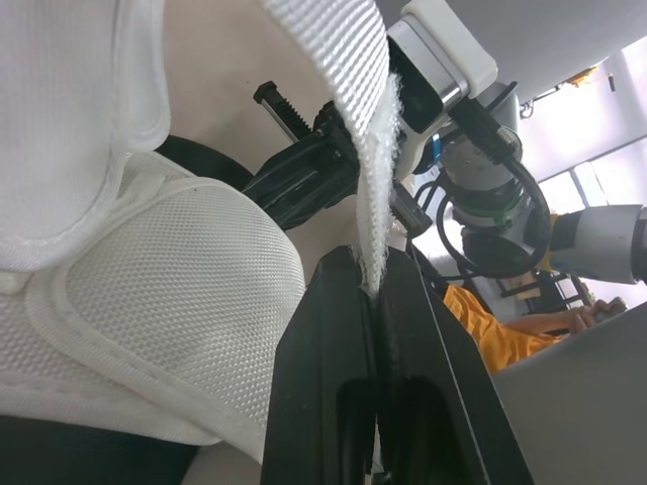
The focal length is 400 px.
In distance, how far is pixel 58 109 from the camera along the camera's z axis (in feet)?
0.270

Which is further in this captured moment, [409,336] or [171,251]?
[171,251]

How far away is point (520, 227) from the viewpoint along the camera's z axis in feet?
1.076

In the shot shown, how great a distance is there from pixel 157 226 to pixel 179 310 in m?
0.028

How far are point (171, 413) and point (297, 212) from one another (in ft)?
0.358

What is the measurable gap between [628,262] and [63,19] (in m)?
0.364

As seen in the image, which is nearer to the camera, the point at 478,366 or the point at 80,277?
the point at 478,366

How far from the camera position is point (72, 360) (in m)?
0.097

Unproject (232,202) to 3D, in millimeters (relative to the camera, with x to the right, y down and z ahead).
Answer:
(-33, -13, 146)

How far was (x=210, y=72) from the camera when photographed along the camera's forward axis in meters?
0.244

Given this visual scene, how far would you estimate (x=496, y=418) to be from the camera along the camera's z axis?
5.5 centimetres

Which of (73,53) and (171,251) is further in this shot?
(171,251)

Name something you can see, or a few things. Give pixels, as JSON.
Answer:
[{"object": "white strap", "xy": [349, 70]}]

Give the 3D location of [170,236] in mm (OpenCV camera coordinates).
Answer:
(-46, -1, 119)

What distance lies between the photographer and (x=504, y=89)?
24.5cm

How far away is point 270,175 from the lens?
18.1 cm

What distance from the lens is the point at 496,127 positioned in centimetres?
17.6
